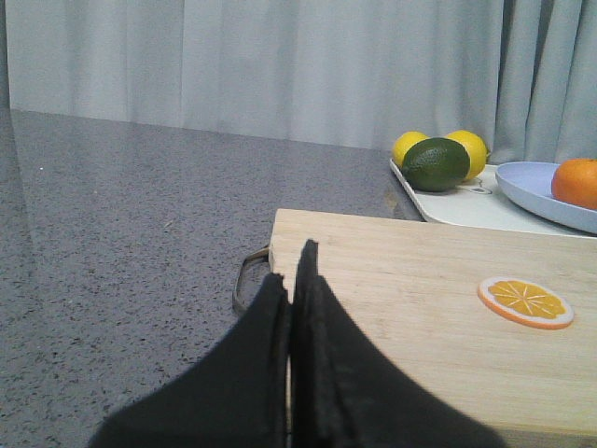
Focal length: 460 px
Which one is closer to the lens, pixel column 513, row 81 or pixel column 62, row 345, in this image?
Pixel column 62, row 345
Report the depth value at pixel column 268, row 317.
3.8 inches
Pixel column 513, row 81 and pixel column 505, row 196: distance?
9.8 inches
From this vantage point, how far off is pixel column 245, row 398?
2.5 inches
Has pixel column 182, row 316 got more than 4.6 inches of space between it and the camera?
Yes
